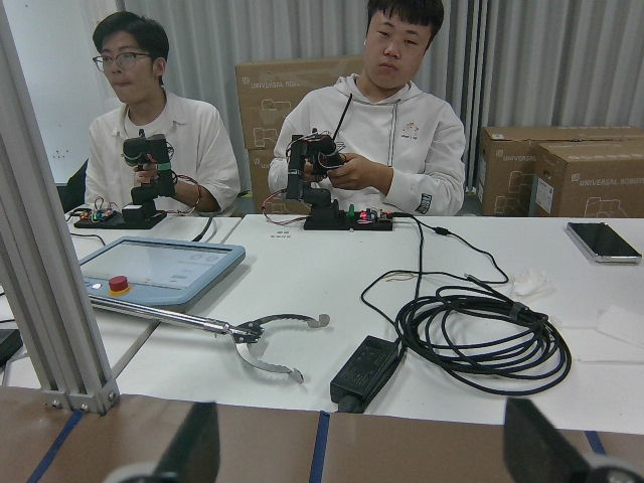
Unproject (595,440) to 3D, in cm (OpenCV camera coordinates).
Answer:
(23.6, 17.3, 40.4)

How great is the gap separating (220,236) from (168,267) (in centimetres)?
20.2

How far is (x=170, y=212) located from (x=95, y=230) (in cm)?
17.6

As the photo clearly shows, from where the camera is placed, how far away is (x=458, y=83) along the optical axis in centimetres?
294.3

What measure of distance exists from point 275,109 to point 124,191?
1486 millimetres

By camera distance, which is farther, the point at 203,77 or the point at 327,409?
the point at 203,77

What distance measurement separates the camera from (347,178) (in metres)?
1.157

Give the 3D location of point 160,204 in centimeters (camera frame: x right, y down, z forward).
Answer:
(-41.7, -9.4, 119.3)

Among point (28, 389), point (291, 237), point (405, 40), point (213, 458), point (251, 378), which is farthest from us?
point (405, 40)

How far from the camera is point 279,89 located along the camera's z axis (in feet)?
8.908

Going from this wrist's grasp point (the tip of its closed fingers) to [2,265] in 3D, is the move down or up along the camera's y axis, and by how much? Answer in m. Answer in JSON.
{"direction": "up", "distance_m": 0.038}

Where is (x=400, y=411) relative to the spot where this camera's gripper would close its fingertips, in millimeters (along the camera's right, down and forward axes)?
(79, 142, 390)

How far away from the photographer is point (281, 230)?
1.043 m

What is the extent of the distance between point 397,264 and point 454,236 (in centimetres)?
16.8

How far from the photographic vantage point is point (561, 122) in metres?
3.001

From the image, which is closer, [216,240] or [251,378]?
[251,378]

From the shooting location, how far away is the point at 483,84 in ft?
9.634

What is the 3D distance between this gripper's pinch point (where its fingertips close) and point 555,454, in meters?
0.066

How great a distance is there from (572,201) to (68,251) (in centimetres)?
245.9

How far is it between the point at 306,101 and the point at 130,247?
2.438 ft

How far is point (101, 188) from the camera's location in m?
1.474

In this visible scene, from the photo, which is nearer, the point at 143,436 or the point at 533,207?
the point at 143,436

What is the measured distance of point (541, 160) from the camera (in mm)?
2566

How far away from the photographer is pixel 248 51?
3.079 meters

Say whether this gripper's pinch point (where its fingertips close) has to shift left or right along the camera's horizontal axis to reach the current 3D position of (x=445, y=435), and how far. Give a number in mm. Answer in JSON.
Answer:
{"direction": "right", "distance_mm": 97}

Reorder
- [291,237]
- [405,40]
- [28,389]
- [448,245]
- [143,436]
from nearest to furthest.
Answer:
[143,436], [28,389], [448,245], [291,237], [405,40]

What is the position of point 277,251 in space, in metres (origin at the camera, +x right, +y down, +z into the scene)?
(-0.095, 0.019, 0.949)
